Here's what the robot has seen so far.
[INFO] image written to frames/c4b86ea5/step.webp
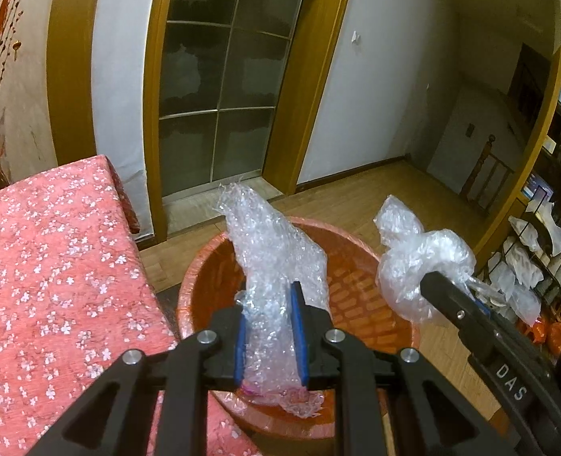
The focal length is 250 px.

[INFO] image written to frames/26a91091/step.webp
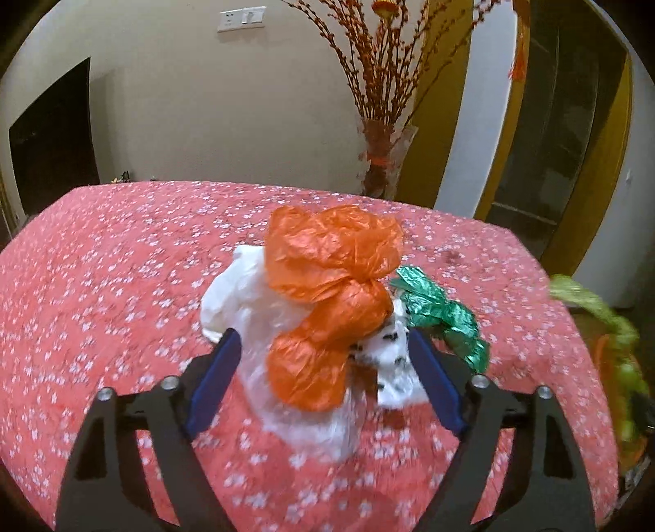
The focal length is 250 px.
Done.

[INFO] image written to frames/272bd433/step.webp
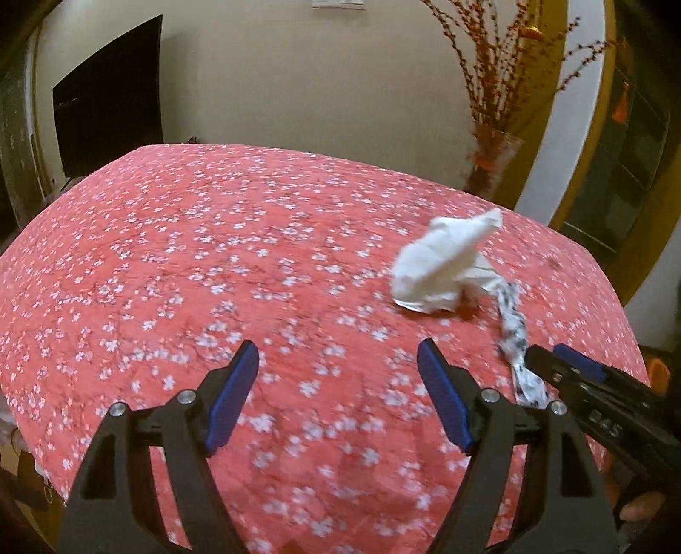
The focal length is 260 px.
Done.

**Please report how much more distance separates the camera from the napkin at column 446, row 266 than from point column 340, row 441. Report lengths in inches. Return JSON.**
{"answer_in": 2.3}

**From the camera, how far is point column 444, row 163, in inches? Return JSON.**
{"answer_in": 31.3}

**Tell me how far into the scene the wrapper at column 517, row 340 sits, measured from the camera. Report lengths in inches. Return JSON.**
{"answer_in": 6.7}

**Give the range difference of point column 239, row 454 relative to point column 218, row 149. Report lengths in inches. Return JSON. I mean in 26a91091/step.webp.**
{"answer_in": -26.1}

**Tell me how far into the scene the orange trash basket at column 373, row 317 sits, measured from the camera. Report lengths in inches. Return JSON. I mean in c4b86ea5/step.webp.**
{"answer_in": 12.7}

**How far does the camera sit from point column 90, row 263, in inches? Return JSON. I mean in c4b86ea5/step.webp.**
{"answer_in": 7.9}

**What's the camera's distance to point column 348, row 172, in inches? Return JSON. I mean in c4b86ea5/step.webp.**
{"answer_in": 86.9}

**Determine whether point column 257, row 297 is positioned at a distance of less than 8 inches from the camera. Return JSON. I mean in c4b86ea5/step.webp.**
{"answer": true}

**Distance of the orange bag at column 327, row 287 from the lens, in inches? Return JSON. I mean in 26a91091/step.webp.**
{"answer_in": 5.8}

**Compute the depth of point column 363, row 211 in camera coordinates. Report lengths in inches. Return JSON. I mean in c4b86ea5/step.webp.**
{"answer_in": 73.6}

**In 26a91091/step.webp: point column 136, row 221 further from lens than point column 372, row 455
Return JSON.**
{"answer": true}

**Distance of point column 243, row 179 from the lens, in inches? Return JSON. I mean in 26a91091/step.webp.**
{"answer_in": 34.0}

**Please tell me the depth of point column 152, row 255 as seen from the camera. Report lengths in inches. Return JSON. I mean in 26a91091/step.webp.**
{"answer_in": 10.0}

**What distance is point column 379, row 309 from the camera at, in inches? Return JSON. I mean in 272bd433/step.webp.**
{"answer_in": 8.1}

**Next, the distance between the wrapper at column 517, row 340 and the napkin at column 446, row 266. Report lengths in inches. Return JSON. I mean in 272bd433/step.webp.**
{"answer_in": 3.4}

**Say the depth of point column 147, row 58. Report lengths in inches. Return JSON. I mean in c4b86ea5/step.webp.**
{"answer_in": 23.4}

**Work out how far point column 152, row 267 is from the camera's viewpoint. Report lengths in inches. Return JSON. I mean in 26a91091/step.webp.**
{"answer_in": 9.4}

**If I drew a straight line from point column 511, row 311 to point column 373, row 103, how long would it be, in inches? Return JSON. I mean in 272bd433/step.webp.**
{"answer_in": 30.7}

